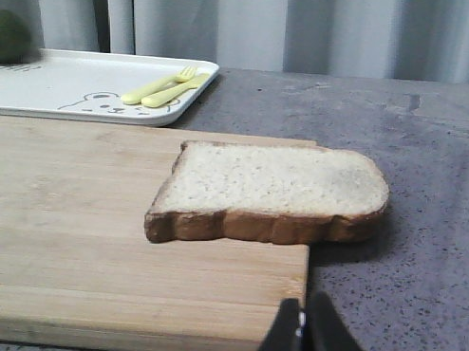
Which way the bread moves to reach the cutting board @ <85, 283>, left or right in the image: left.
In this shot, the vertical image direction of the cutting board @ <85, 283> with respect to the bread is down.
